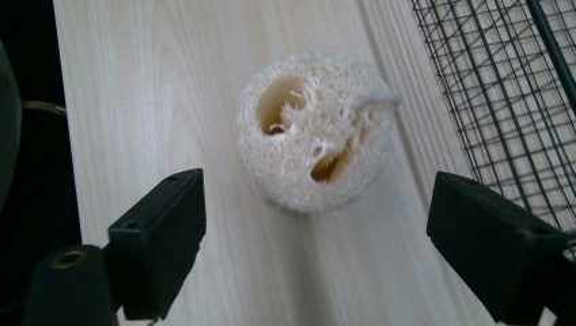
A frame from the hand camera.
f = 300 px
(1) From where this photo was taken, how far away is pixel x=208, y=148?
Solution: 18.6cm.
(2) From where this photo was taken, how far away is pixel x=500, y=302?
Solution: 6.9cm.
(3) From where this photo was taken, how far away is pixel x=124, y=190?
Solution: 18.0cm.
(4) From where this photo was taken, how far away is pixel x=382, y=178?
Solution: 18.7cm.
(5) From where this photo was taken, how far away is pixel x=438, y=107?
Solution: 19.8cm.
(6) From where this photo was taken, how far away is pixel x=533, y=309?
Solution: 6.5cm.
